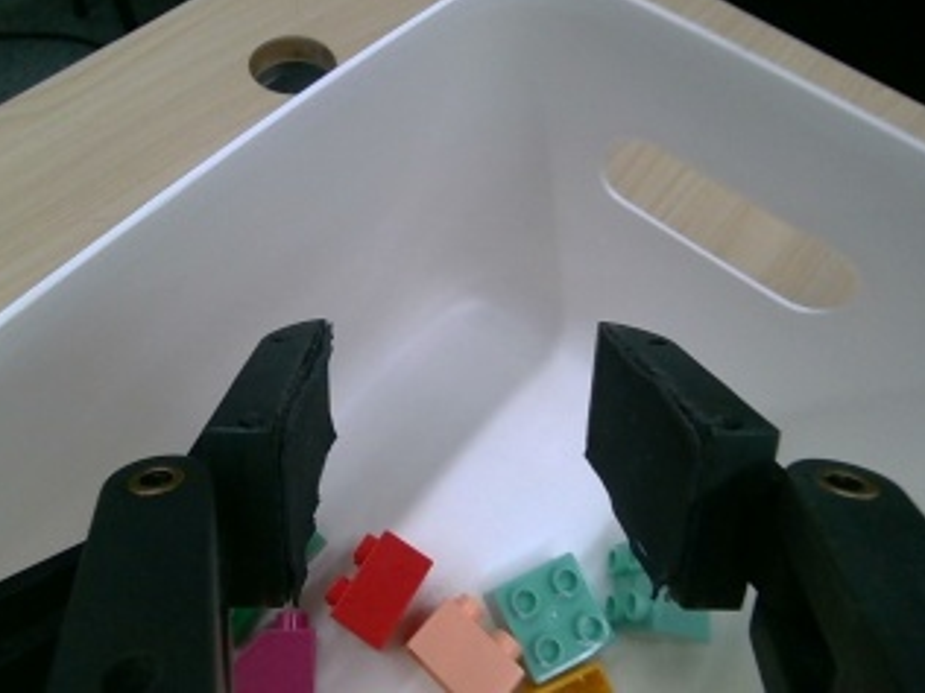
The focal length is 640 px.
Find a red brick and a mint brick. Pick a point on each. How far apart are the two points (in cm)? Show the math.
Red brick: at (379, 589), depth ~ 20.0 cm
Mint brick: at (548, 615), depth ~ 20.9 cm
Gap across the image ~ 5.7 cm
Depth gap = 20.9 - 20.0 = 0.9 cm
Straight-line distance = sqrt(gap across the image**2 + depth gap**2) = sqrt(5.7**2 + 0.9**2) = 5.8 cm
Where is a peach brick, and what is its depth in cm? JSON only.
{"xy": [463, 644], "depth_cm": 19.3}
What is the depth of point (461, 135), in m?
0.206
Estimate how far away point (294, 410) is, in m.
0.083
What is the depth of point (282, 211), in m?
0.161
